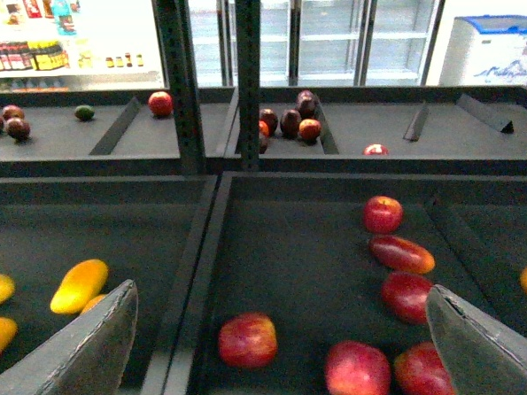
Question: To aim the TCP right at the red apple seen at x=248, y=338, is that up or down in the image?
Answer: down

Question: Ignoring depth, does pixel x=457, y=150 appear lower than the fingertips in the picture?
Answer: no

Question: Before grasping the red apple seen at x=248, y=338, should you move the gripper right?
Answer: no

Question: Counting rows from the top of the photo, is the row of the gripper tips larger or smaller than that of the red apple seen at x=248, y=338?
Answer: smaller

